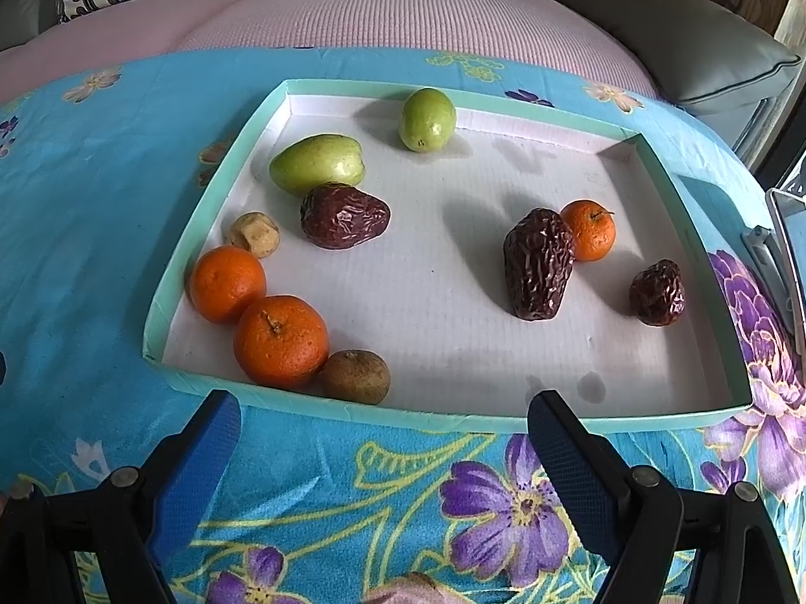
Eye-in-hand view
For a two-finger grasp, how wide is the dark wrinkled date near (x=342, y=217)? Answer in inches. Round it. 2 in
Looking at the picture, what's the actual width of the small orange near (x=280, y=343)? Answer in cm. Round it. 4 cm
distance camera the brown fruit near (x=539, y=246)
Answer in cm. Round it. 18 cm
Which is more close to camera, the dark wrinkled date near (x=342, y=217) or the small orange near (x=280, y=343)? The small orange
